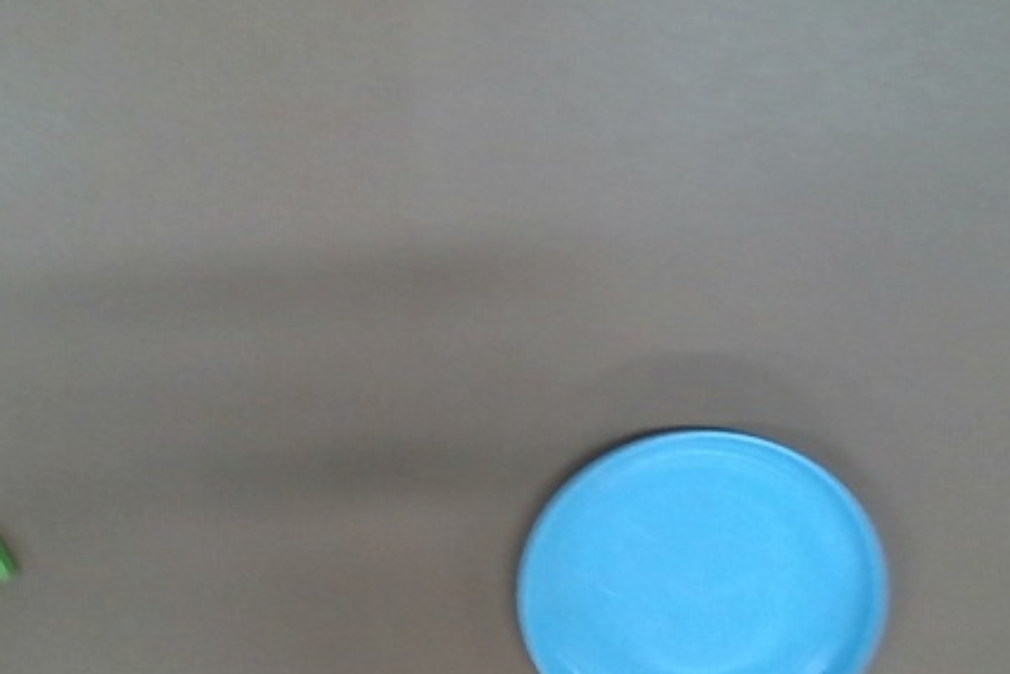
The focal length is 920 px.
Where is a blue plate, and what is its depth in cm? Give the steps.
Location: (707, 573)
Endpoints: (520, 592), (887, 592)
Apparent span = 887 - 520 = 367 px
True span: about 19.9 cm
Depth = focal length * true span / apparent span = 920 * 19.9 / 367 = 49.9 cm
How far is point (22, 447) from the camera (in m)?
0.542
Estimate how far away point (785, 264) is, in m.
0.473
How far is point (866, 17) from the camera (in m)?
0.436
